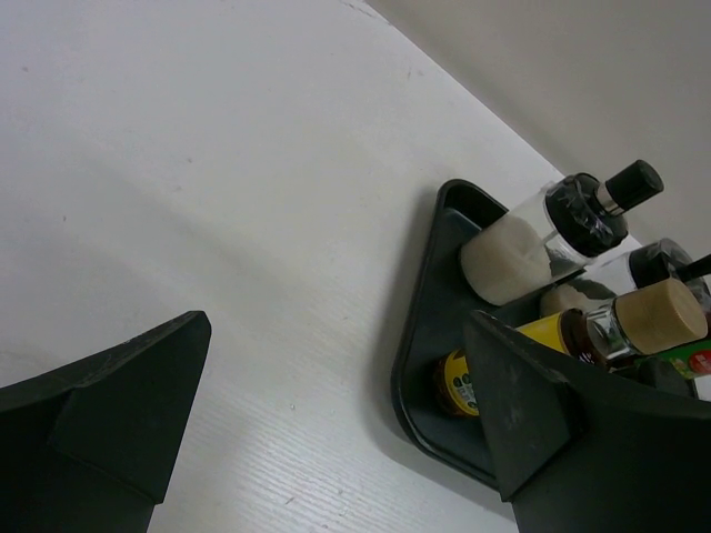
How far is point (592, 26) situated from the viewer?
454 millimetres

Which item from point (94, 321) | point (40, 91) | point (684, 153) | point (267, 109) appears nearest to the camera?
point (94, 321)

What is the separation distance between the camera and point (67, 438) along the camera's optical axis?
77 millimetres

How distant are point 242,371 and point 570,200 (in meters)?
0.231

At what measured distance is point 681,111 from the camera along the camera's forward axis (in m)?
0.483

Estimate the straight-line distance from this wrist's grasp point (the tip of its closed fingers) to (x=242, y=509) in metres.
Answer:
0.117

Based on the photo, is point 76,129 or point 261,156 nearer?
point 76,129

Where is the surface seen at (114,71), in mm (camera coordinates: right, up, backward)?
(-148, 128, -272)

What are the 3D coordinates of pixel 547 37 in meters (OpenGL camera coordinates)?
(0.222, 0.262, -0.477)

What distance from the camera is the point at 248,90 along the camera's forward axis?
32.5 cm

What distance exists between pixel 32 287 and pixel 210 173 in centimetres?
11.9

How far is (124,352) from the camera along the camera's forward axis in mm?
103

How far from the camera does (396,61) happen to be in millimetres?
460

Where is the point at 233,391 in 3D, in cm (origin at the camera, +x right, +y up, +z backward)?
(-5.9, -6.1, -22.4)

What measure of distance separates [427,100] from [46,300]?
0.393 metres

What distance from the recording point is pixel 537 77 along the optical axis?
0.511 m

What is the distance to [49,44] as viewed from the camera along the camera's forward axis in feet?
0.844

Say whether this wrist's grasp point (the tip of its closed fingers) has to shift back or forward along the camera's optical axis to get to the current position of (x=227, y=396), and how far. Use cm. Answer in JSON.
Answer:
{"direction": "forward", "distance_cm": 7.1}

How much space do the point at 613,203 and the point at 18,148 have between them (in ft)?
1.142

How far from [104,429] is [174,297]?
14.8 centimetres

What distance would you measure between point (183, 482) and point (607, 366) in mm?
207

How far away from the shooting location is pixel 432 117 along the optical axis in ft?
1.470

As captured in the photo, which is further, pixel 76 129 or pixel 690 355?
pixel 690 355

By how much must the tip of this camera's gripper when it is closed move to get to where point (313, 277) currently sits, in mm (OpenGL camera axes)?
(-17, 14, -132)

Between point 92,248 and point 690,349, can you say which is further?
point 690,349

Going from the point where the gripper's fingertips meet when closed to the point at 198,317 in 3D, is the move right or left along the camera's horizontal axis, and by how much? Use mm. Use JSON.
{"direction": "left", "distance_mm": 45}

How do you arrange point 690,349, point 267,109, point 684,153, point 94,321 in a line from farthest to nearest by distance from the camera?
point 684,153, point 690,349, point 267,109, point 94,321
